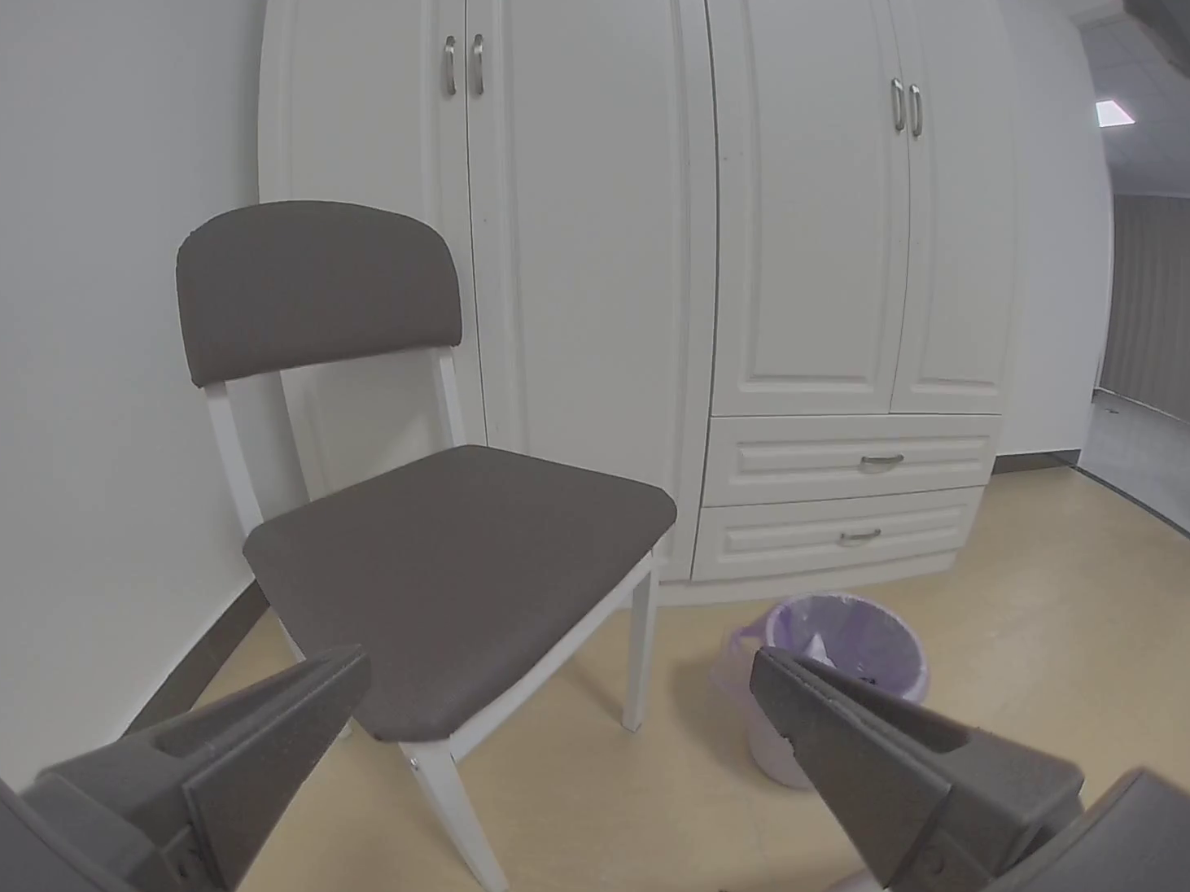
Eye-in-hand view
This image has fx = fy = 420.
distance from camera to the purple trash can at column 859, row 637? About 529 millimetres
